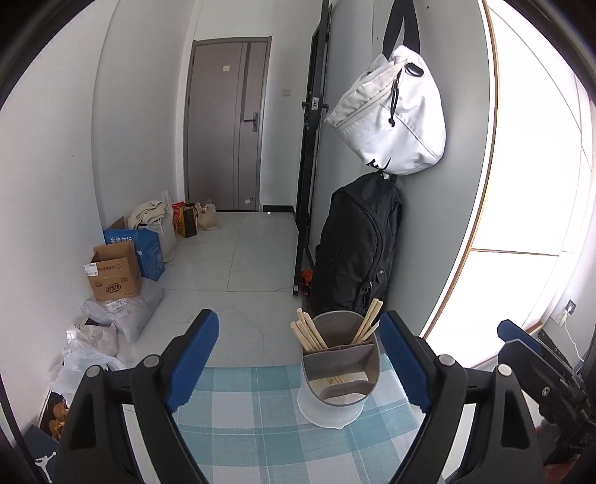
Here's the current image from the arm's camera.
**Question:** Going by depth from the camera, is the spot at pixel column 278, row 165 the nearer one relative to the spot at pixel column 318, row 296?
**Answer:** no

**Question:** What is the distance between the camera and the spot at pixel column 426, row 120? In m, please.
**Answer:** 0.310

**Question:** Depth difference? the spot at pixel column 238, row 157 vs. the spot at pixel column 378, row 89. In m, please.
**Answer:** 1.984

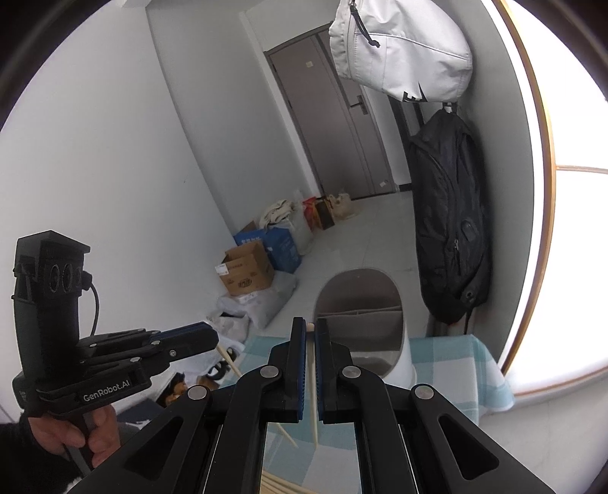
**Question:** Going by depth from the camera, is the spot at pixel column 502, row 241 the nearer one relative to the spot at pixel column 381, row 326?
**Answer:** no

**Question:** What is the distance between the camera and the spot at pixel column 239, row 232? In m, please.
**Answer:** 1.539

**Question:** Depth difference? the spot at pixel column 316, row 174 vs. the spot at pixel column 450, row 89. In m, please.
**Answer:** 2.268

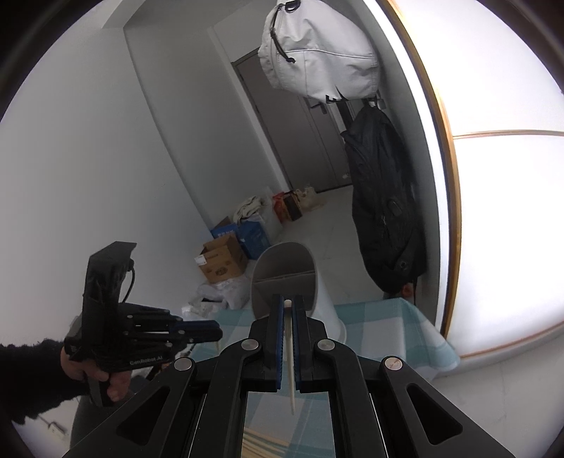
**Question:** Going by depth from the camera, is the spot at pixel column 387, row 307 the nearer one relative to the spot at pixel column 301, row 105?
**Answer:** yes

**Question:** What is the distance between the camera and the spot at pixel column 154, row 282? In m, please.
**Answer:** 1.058

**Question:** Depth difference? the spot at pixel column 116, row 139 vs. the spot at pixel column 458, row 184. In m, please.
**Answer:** 0.657

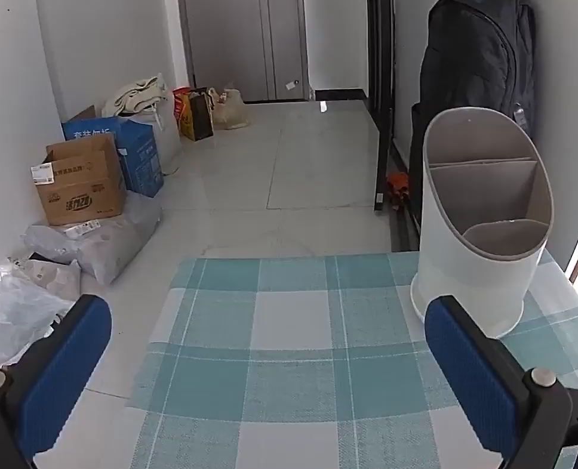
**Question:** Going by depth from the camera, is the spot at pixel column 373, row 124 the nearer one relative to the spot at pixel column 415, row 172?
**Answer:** no

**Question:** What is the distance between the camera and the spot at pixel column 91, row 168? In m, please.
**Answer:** 0.953

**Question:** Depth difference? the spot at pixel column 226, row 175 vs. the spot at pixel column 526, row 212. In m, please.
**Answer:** 1.244

